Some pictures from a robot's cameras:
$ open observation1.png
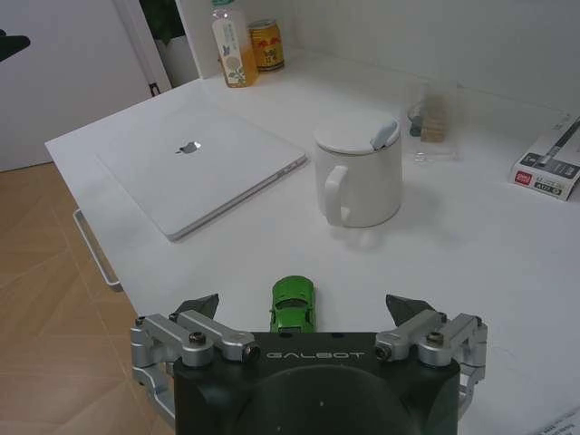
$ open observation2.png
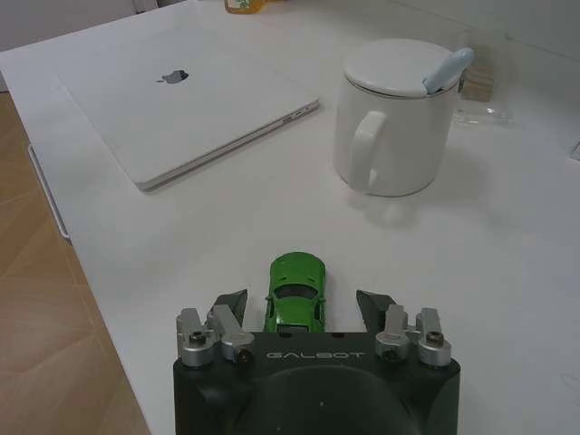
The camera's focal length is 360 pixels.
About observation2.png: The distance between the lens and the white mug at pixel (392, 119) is 24 cm.
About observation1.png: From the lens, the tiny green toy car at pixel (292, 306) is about 30 cm away.
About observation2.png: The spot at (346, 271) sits 25 cm from the camera.
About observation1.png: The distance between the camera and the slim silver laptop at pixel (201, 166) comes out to 49 cm.
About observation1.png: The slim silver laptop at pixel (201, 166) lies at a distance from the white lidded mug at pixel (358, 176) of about 25 cm.
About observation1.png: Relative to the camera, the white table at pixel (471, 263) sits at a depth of 33 cm.
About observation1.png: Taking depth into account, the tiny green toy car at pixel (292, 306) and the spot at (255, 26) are 61 cm apart.
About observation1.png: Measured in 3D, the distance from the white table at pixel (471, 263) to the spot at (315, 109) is 38 cm.
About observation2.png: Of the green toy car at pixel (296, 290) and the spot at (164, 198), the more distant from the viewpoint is the spot at (164, 198).
